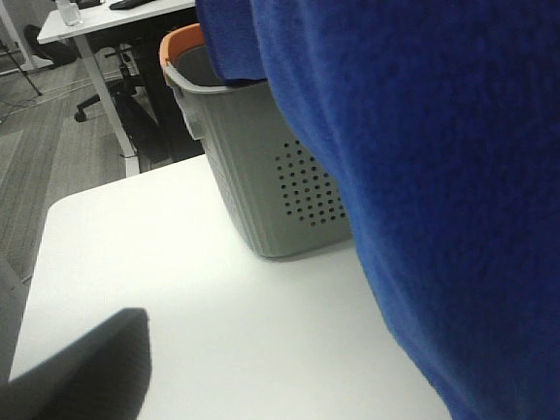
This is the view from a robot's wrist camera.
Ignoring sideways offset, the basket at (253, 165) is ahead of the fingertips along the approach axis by 10.2 inches.
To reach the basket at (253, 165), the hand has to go left.
